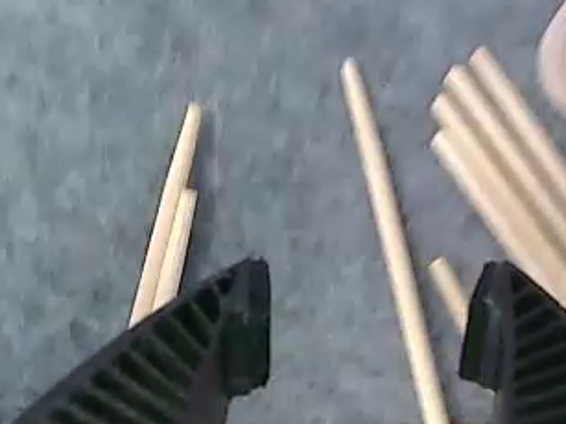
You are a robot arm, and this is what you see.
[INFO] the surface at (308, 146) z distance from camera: 0.247 m
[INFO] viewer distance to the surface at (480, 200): 0.239 m
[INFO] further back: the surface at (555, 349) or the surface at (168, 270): The surface at (168, 270)
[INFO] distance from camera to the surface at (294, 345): 0.244 m
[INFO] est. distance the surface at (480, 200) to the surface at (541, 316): 0.126 m
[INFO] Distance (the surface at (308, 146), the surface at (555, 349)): 0.147 m
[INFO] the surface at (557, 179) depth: 0.234 m
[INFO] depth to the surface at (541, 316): 0.116 m
